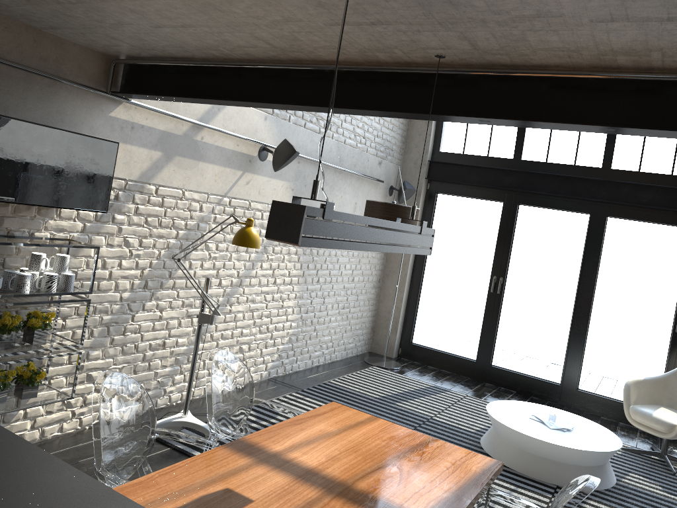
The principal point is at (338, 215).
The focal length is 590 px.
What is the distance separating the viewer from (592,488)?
208cm

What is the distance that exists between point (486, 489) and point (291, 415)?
1.08 meters

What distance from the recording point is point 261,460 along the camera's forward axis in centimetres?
229

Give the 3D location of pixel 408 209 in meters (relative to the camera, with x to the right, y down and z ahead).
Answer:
(0.70, -0.07, 5.79)

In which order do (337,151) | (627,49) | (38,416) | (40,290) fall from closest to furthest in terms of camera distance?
(627,49) < (40,290) < (38,416) < (337,151)

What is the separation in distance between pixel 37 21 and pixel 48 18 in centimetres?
16

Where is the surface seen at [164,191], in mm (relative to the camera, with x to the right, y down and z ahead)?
(-1270, -179, 4281)

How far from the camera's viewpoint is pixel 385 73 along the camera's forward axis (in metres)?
2.88

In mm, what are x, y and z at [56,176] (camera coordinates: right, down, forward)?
(-1496, -207, 3103)

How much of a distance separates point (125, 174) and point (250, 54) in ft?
4.75

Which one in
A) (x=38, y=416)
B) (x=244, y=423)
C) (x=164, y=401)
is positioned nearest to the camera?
(x=244, y=423)

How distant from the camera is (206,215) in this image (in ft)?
15.4

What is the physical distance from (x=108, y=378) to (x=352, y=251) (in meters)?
4.77

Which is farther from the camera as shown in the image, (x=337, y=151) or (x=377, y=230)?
(x=337, y=151)

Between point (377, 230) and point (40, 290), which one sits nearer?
point (377, 230)

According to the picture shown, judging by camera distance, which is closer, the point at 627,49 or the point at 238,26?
the point at 627,49

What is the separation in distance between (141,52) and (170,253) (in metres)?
1.59

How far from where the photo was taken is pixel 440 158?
7.70 m

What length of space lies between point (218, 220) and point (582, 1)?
3.60 m

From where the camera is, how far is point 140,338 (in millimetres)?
4293

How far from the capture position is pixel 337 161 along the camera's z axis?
6347 mm

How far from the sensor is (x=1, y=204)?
3.26 meters

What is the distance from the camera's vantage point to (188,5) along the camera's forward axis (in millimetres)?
2412
